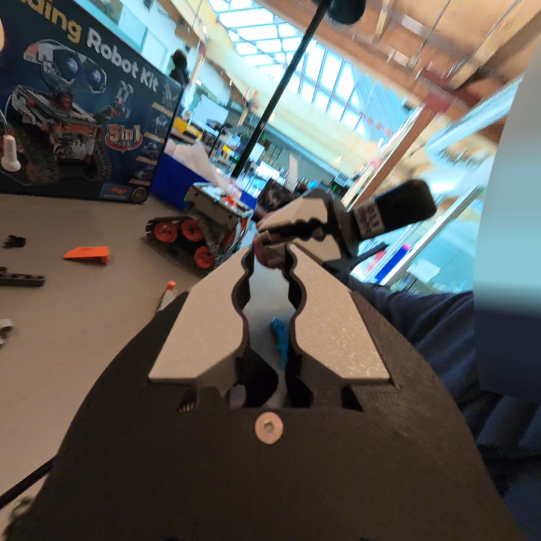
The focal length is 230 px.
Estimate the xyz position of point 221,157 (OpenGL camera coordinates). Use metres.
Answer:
(-0.717, 1.633, -3.293)

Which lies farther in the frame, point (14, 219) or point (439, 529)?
point (14, 219)

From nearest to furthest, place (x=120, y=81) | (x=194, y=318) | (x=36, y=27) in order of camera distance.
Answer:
(x=194, y=318)
(x=36, y=27)
(x=120, y=81)

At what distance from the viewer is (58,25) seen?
9.35 inches

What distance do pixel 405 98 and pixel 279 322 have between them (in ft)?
14.70

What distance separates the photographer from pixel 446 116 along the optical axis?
321.4cm

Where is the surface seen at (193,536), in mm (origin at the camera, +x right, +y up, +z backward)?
(-12, -43, -36)

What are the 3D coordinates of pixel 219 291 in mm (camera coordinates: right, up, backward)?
(-21, -9, -94)

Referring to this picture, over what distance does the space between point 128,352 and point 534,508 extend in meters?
0.28

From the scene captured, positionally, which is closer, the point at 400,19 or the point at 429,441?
the point at 429,441

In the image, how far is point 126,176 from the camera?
40.1cm

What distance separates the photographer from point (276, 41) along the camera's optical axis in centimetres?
487.5

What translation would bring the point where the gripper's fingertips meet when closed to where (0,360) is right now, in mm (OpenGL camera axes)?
(-184, -77, -3)

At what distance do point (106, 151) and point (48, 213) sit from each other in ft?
0.41

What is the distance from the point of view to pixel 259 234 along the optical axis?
0.16 metres

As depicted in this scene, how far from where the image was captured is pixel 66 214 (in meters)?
0.31

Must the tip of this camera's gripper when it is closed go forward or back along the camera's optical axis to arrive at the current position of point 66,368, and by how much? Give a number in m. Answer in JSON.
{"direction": "forward", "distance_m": 0.020}

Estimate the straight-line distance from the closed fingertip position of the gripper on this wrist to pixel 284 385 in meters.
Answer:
0.20

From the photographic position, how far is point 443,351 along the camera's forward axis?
293 millimetres

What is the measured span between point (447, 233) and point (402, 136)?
1.90m

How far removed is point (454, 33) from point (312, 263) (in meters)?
4.41

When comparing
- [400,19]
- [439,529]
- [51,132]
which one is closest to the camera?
[439,529]

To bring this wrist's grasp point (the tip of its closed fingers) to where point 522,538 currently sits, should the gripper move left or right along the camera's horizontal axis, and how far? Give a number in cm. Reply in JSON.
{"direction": "right", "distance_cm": 4.3}

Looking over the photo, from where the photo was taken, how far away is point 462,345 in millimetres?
277

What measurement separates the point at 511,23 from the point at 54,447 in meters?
3.96

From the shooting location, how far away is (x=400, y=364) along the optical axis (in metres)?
0.07

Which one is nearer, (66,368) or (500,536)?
(500,536)
